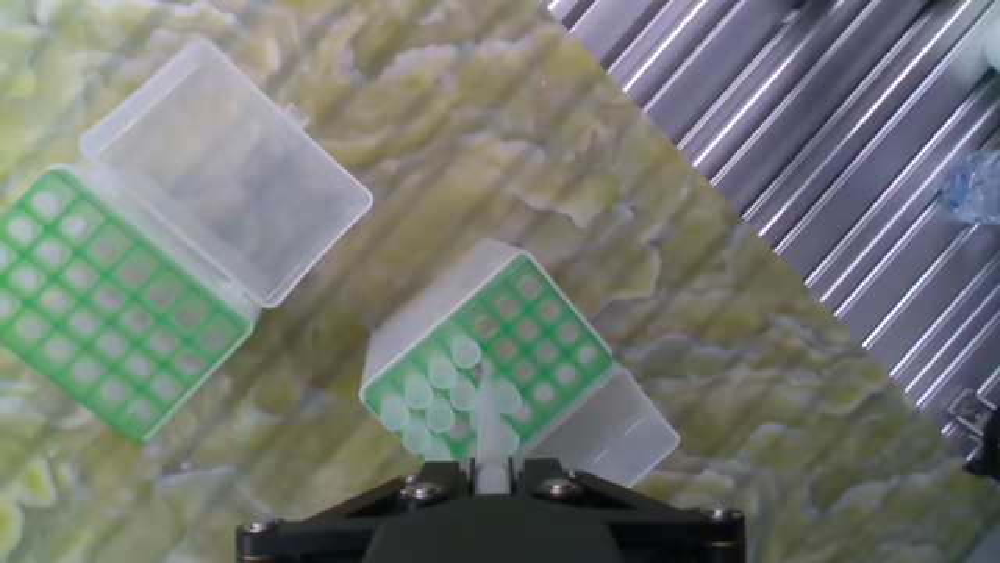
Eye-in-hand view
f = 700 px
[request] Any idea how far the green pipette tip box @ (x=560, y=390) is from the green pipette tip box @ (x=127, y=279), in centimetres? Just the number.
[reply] 23.6
